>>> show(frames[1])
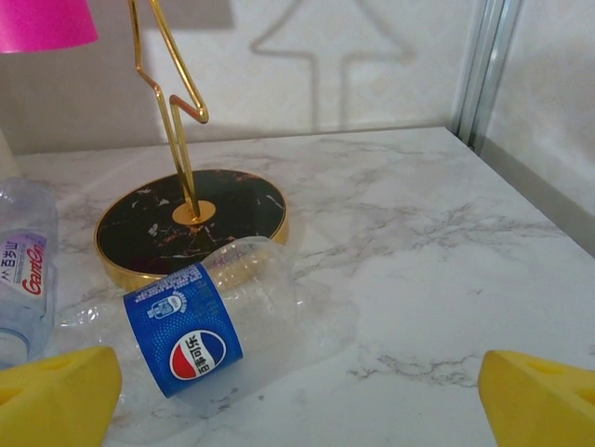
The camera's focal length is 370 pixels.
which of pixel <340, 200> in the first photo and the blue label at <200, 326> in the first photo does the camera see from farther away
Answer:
pixel <340, 200> in the first photo
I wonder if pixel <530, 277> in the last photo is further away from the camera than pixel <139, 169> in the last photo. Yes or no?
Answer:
no
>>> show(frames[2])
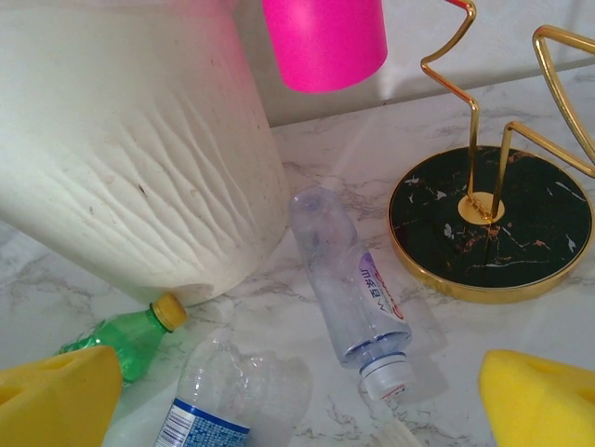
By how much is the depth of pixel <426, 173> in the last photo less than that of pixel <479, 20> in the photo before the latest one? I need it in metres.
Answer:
0.081 m
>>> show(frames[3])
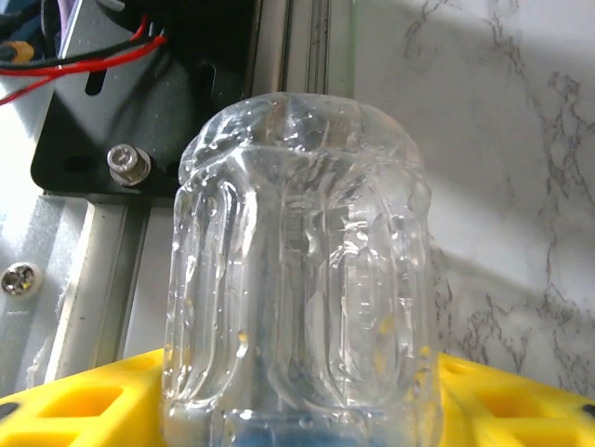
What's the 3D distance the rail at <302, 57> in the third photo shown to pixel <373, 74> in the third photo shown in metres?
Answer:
0.029 m
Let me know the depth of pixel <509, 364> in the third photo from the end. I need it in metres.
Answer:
0.082 m
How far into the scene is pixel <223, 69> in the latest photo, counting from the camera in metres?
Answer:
0.130 m
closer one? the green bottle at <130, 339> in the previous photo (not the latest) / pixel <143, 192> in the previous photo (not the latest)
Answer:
pixel <143, 192> in the previous photo (not the latest)
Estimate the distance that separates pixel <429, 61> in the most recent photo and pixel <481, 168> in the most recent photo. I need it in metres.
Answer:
0.048 m
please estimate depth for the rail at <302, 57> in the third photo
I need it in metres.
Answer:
0.146 m
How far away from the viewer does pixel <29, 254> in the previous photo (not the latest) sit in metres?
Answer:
0.482 m
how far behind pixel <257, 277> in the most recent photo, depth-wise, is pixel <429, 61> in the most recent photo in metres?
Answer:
0.076 m
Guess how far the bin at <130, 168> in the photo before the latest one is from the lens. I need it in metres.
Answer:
0.220 m
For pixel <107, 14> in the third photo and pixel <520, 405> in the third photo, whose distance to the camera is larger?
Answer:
pixel <107, 14> in the third photo
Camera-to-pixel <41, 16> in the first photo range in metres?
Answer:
0.241 m
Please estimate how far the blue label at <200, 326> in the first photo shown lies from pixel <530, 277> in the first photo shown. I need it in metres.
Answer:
0.229 m
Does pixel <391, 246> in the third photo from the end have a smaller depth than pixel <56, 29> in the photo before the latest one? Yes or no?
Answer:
no
